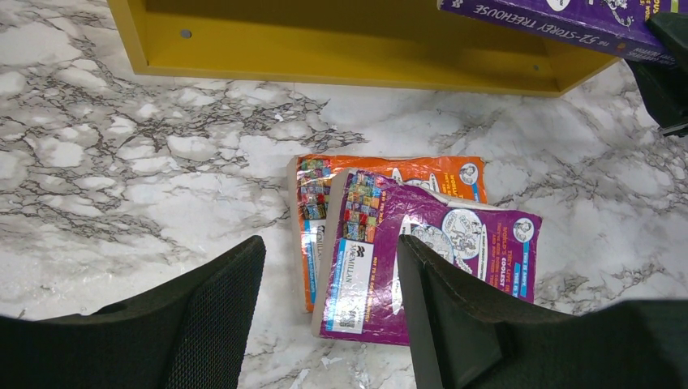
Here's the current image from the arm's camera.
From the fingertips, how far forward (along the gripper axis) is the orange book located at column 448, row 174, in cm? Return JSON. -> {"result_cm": 16.1}
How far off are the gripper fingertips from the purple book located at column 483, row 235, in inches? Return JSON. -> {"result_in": 8.1}
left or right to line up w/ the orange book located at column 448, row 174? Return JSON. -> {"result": "right"}
